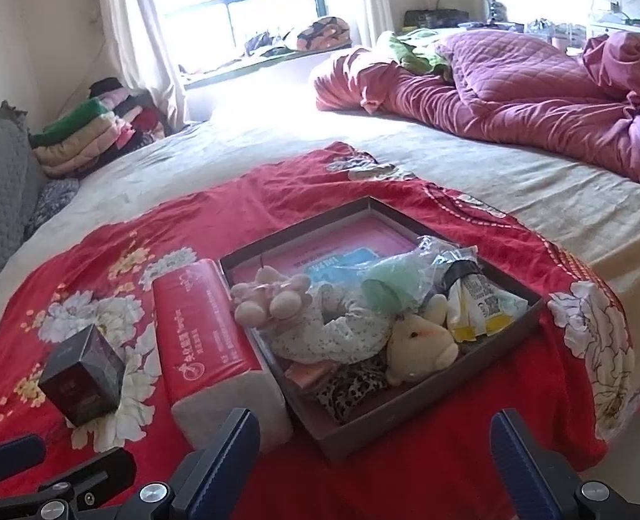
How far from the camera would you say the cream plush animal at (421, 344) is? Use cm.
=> 26.2 cm
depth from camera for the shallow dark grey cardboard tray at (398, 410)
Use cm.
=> 25.1 cm
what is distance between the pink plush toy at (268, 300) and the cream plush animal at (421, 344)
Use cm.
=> 11.5 cm
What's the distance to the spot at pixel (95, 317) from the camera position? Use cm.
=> 51.8 cm
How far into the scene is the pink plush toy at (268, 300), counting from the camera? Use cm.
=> 28.2 cm
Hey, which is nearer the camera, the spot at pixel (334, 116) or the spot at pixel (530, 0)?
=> the spot at pixel (334, 116)
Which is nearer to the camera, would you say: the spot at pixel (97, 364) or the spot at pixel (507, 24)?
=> the spot at pixel (97, 364)
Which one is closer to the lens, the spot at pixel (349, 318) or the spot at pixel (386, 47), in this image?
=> the spot at pixel (349, 318)
